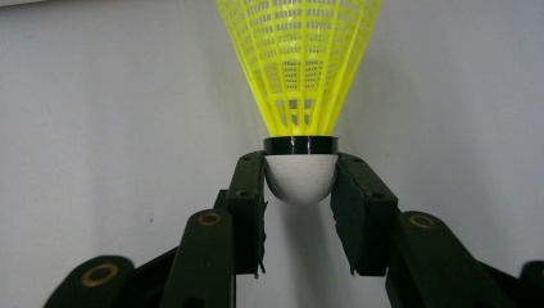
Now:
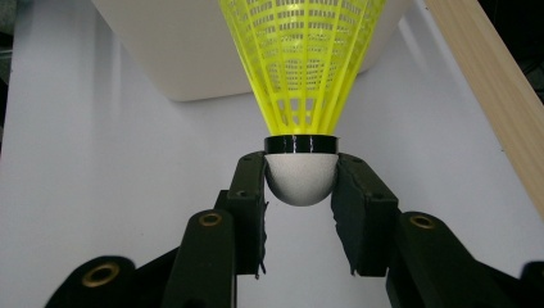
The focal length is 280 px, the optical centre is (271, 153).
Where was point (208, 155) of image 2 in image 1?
[31, 123]
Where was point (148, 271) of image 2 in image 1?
on the gripper
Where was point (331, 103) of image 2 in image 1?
moved
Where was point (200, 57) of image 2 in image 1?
out of view
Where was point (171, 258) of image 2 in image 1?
on the gripper
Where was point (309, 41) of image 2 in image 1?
moved
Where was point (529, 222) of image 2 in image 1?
out of view
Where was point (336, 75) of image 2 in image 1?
moved
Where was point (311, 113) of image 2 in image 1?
moved
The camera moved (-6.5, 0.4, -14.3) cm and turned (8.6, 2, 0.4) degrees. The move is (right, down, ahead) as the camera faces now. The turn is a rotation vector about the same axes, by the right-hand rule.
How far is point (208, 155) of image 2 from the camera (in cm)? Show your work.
In image 1: (31, 123)
Lens distortion: small
With the camera's turn undone = (31, 123) rotated by (-8.6, -2, -0.4) degrees = (15, 167)
Parallax in x = 15 - 208 = -193 px
Pixels from centre = 15 - 271 = -256 px
Depth = (focal length * move right - pixels from centre * move ahead) / parallax = (280 * (-6.5) - (-256) * (-14.3)) / (-193) = (-1820 - 3660.8) / (-193) = -5480.8 / (-193) = 28.4 cm
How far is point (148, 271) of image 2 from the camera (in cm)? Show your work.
In image 1: it moves with the camera, so can't triangulate
Depth ≈ 6.1 cm
